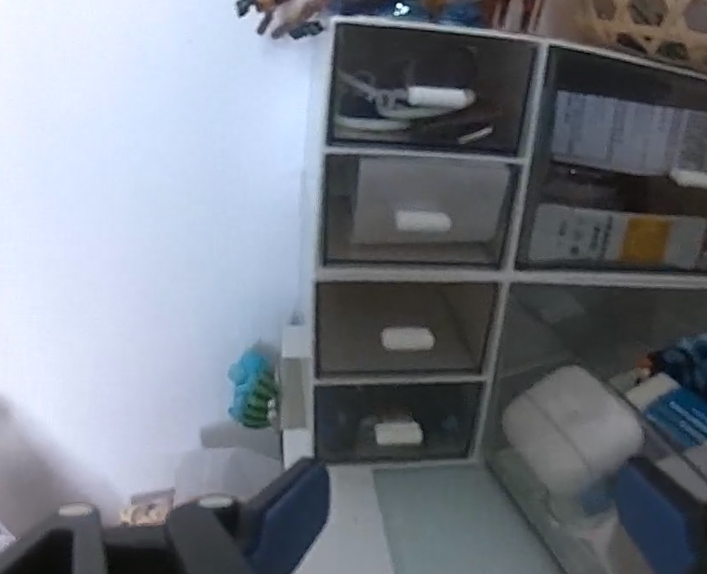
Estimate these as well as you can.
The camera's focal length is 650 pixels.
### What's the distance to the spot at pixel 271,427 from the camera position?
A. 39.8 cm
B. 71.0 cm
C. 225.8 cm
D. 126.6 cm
A

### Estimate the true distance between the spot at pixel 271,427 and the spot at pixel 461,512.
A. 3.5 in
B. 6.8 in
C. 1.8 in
B

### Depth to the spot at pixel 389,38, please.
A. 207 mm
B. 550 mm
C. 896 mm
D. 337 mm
A

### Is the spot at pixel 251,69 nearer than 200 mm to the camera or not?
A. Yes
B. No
B

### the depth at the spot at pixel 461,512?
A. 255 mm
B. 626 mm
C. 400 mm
A

